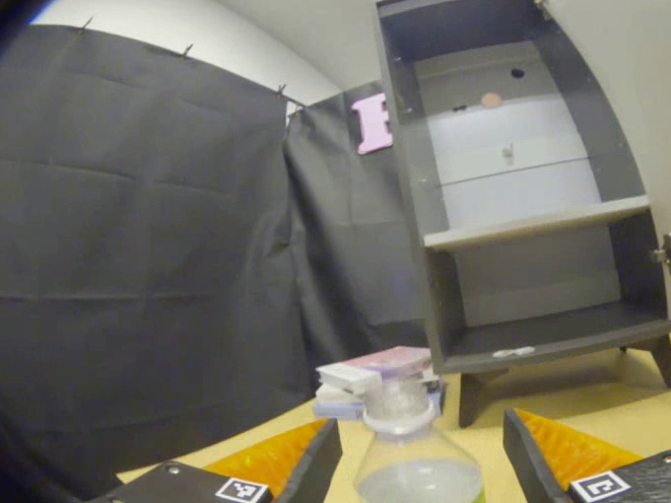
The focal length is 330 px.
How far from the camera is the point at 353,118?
1342 mm

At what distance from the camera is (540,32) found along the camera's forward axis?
1.692ft

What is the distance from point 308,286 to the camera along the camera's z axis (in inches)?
46.22

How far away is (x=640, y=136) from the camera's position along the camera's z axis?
0.854 feet

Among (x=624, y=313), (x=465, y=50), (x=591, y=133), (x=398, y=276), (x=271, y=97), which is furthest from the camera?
(x=271, y=97)

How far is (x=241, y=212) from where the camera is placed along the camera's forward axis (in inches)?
45.86

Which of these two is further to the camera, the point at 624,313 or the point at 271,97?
the point at 271,97

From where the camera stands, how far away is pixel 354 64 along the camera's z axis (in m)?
2.55

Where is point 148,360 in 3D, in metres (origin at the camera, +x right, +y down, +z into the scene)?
(-0.557, 0.340, 0.771)

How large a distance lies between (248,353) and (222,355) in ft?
0.30

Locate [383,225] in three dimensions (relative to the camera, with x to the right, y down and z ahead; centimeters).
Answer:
(16.4, -10.2, 111.1)

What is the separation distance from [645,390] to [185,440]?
44.21 inches

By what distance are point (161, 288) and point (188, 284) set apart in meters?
0.09

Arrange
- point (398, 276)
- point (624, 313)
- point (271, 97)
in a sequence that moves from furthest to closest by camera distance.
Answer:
point (271, 97) > point (398, 276) > point (624, 313)

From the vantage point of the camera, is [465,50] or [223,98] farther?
[223,98]

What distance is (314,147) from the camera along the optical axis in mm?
1380

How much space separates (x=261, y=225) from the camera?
1217 mm

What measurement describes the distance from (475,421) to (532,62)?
0.99 m

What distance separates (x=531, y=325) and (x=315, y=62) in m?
2.99

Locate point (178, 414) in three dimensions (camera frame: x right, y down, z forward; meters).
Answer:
(-0.503, 0.529, 0.768)

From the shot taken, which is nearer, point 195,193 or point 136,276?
point 136,276

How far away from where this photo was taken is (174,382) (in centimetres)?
80.4

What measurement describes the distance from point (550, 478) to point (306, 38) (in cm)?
302.2
